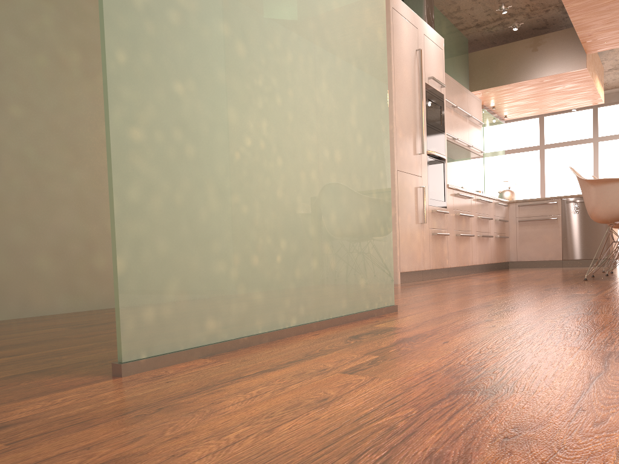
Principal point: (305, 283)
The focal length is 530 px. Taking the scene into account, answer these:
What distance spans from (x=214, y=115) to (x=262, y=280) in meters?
0.45

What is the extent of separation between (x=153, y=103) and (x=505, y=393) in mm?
924

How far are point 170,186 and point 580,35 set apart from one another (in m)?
6.94

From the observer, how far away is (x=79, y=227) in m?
2.74

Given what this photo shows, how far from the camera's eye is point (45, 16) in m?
2.60

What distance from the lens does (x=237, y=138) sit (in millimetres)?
1396

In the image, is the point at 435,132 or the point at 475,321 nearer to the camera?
the point at 475,321

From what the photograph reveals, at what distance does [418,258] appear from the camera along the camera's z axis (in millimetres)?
4543

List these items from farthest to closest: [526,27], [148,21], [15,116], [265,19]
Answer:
[526,27], [15,116], [265,19], [148,21]

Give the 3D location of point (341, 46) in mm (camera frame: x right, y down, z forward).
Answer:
(123, -818, 1836)

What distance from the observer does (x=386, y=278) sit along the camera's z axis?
2119 mm

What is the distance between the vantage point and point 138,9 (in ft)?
3.74

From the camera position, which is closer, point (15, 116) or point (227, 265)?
point (227, 265)

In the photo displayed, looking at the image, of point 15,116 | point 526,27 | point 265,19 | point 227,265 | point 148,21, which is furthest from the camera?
point 526,27

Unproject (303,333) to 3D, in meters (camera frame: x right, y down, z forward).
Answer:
(-0.01, 0.15, 1.63)

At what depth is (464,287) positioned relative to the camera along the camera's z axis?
3.56m

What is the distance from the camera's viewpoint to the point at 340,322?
181cm

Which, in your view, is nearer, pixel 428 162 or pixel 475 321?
pixel 475 321

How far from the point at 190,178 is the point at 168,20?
13.9 inches

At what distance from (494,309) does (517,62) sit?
670 cm

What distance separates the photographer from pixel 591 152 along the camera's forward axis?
1097 cm

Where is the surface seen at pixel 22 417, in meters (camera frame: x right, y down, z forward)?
(-0.44, 0.21, 0.82)

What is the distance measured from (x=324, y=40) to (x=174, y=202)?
34.8 inches
